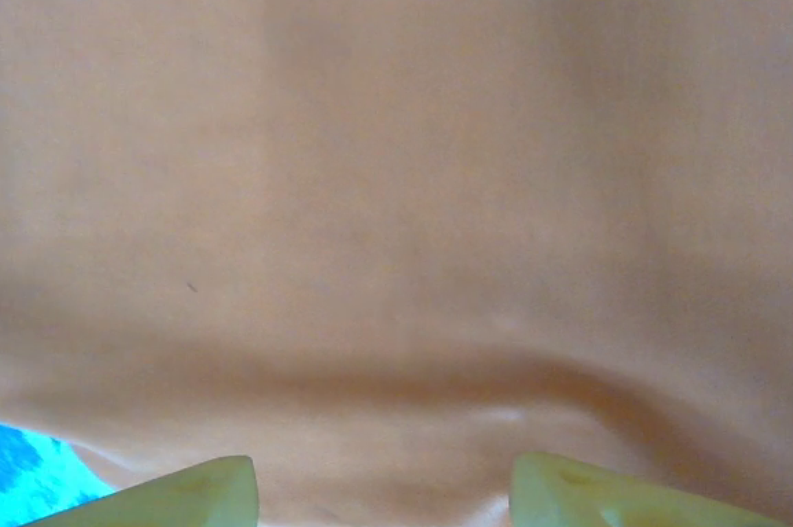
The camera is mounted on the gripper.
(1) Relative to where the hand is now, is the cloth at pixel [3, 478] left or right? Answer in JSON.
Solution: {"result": "left"}
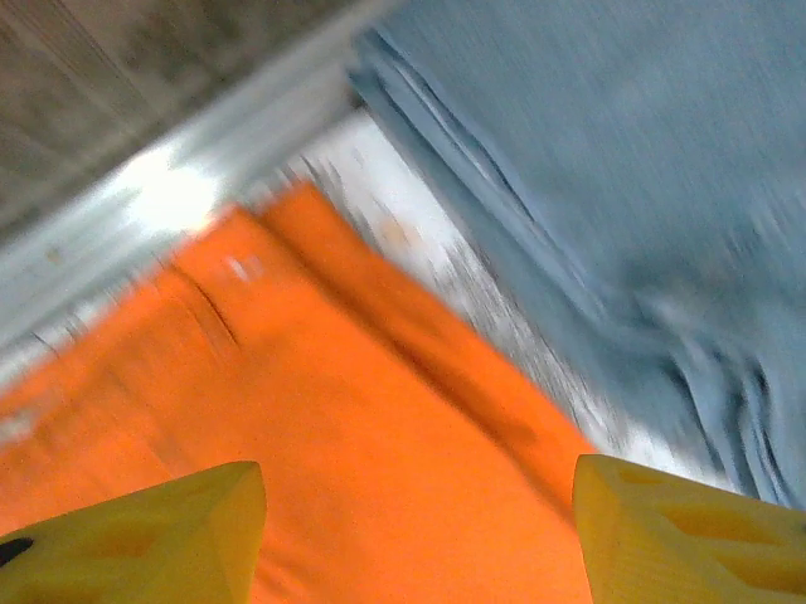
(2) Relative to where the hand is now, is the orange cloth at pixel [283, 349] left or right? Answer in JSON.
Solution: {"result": "left"}
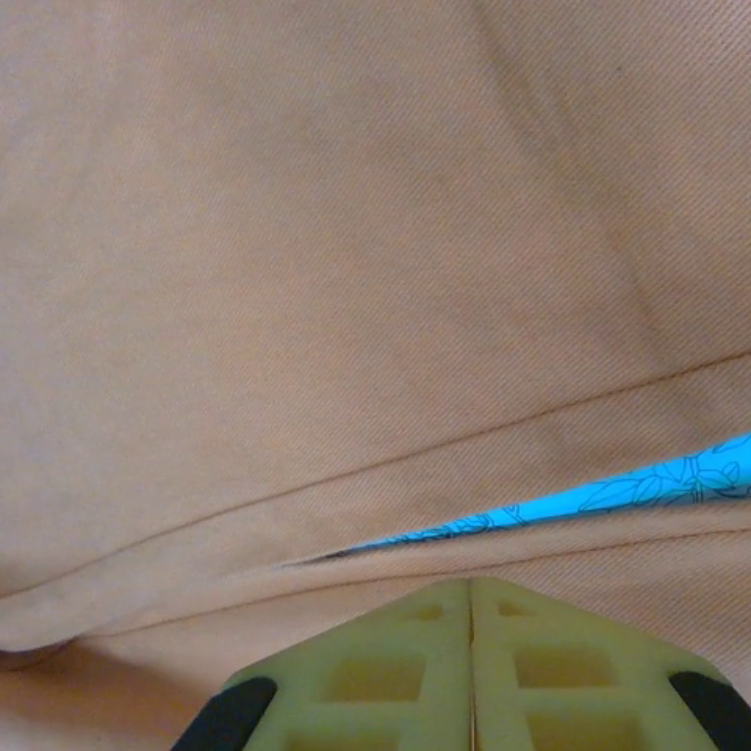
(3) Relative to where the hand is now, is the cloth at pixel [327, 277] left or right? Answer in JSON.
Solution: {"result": "left"}
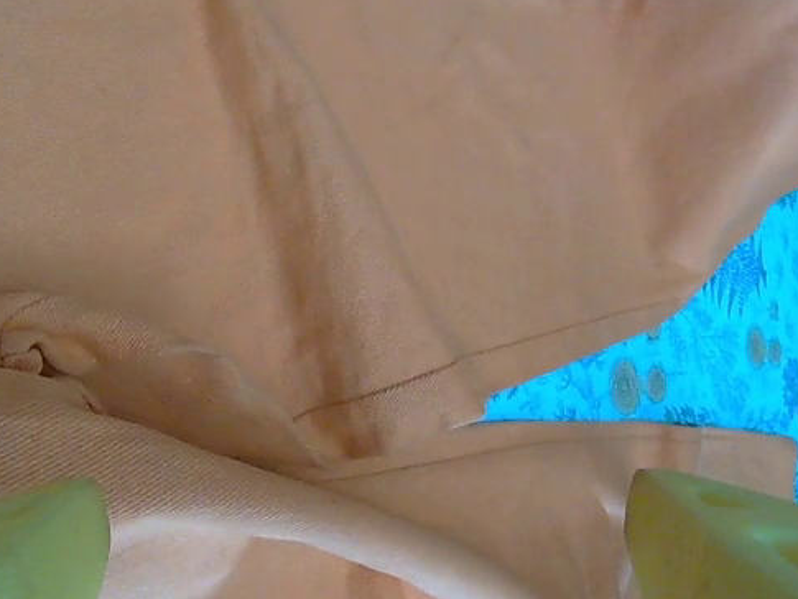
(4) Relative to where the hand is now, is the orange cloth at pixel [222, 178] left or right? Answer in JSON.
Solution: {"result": "left"}
